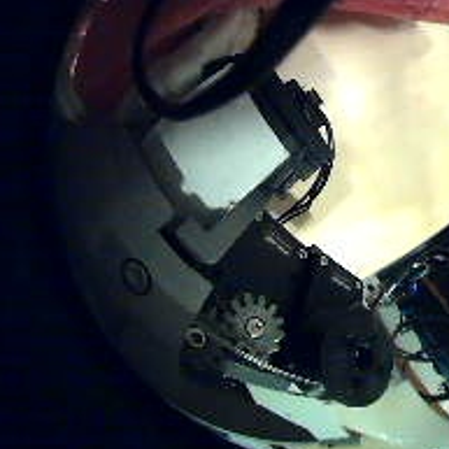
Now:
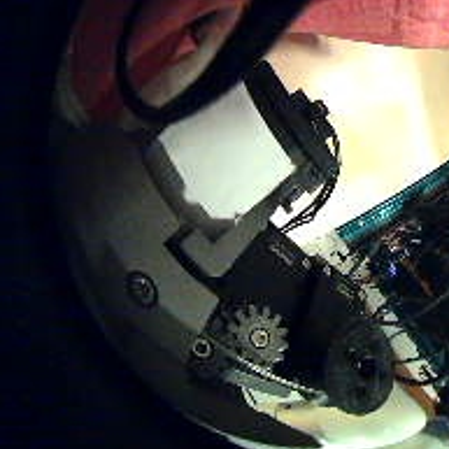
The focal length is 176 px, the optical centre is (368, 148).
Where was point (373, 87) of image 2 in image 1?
[443, 101]
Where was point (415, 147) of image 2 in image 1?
out of view
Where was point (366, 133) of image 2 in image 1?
[429, 164]
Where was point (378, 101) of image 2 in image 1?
[446, 120]
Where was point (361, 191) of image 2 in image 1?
[411, 232]
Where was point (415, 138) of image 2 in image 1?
out of view
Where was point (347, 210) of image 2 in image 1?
[392, 254]
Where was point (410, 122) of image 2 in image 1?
out of view
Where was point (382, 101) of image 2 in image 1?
out of view
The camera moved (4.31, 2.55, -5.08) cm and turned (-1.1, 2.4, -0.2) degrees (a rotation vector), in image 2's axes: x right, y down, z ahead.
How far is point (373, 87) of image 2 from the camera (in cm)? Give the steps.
In image 1: (443, 101)
Lens distortion: too large to triangulate
Depth ≈ 16.8 cm
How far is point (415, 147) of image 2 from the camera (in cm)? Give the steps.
In image 1: out of view, so can't triangulate
Depth ≈ 22.4 cm
